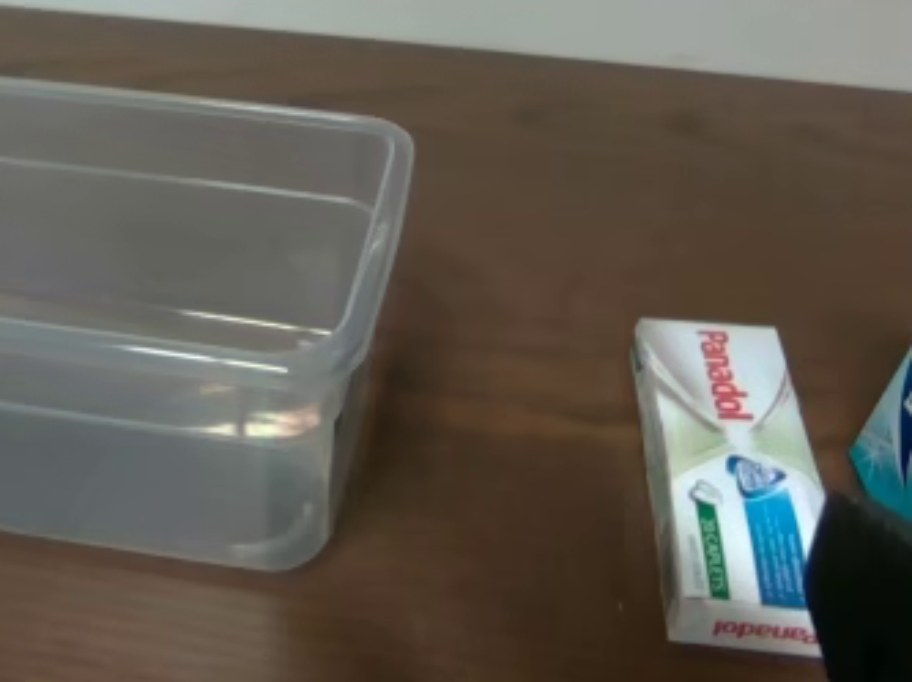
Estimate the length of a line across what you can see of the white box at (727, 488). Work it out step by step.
Physical size ~ 5.0 cm
Endpoints: (653, 498), (816, 477)
Size in pixels = sqrt((816 - 653)**2 + (498 - 477)**2) = 164 px
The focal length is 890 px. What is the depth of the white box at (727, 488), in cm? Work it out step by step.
Distance from the camera = focal length * physical size / size in pixels = 890 * 5.0 / 164 = 27.1 cm
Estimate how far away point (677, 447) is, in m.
0.289
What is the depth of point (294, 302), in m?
0.366
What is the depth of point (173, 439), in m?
0.242
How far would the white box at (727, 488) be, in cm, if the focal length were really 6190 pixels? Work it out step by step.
Distance from the camera = focal length * physical size / size in pixels = 6190 * 5.0 / 164 = 188.7 cm
